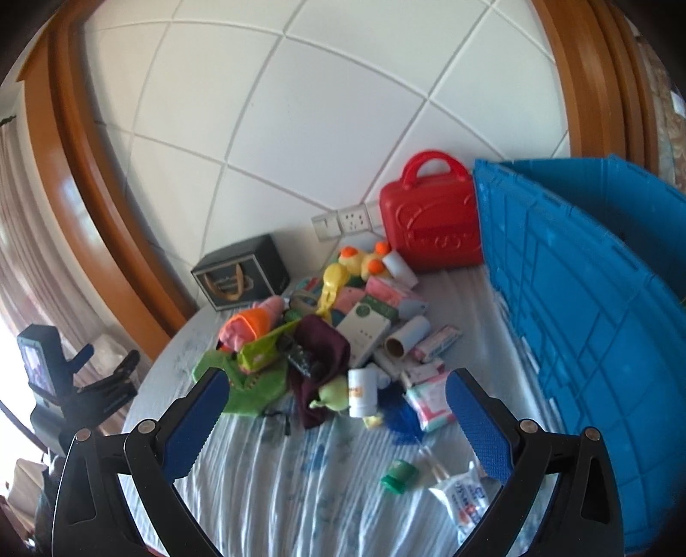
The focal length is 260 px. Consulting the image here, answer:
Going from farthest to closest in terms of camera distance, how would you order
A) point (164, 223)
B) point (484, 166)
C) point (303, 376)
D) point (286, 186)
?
point (164, 223), point (286, 186), point (303, 376), point (484, 166)

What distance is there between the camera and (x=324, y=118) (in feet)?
1.892

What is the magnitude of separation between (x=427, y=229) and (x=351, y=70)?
0.452m

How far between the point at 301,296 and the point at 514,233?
517 mm

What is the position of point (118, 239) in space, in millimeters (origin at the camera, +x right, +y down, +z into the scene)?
(-800, -192, 704)

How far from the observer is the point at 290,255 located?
838mm

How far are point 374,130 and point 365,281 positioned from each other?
1.309 ft

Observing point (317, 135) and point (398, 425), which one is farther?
point (317, 135)

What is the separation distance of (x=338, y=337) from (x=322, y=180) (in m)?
0.467

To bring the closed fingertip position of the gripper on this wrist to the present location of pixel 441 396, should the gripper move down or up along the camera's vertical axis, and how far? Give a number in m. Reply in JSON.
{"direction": "down", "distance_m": 0.117}

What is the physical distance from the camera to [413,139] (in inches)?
23.25

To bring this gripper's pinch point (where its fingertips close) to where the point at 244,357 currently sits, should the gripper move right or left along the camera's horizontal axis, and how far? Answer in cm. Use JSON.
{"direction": "left", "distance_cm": 17.4}

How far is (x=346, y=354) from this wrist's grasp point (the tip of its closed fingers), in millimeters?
281

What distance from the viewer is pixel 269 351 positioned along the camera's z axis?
1.626ft

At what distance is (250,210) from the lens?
750 mm

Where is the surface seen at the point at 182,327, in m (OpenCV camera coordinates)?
(-0.641, 0.144, 0.942)

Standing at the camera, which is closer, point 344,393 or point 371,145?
point 344,393

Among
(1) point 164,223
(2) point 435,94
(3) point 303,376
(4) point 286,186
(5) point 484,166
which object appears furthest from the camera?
(1) point 164,223

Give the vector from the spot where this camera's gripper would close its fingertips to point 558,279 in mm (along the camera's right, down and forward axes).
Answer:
(225, -49, 73)

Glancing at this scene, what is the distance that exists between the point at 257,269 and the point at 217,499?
23.33 inches

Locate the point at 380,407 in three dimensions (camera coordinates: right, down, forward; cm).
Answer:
(6.8, 18.7, 39.7)

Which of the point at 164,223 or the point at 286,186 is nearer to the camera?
the point at 286,186

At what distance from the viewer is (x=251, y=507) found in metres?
0.313

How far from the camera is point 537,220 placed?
22.1 centimetres

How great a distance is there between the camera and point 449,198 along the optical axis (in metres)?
0.519

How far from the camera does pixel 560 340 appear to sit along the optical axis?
21.1 centimetres

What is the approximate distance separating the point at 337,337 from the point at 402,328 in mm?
125
